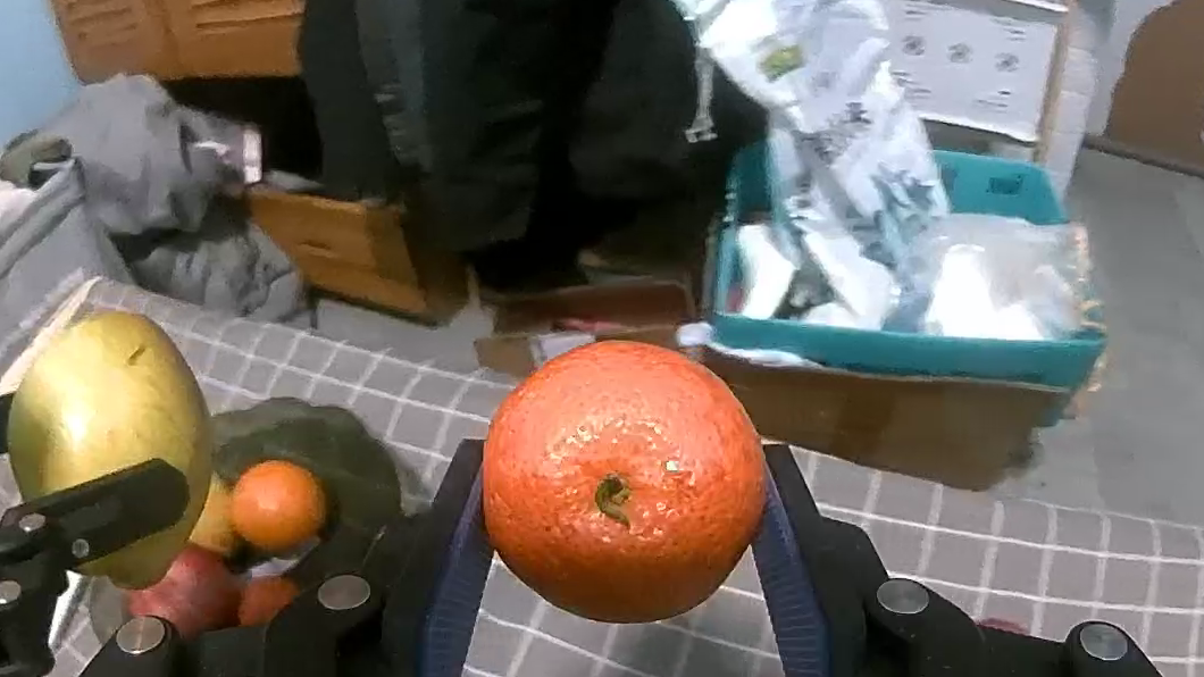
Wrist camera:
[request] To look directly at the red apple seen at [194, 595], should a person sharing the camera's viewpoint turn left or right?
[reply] left
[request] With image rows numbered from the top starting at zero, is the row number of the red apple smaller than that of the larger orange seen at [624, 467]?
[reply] no
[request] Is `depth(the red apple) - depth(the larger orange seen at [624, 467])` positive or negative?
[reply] positive
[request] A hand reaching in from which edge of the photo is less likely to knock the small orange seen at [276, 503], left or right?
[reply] right
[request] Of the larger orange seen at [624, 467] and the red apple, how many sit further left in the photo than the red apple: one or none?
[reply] none
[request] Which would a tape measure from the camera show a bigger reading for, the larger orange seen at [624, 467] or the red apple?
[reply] the red apple
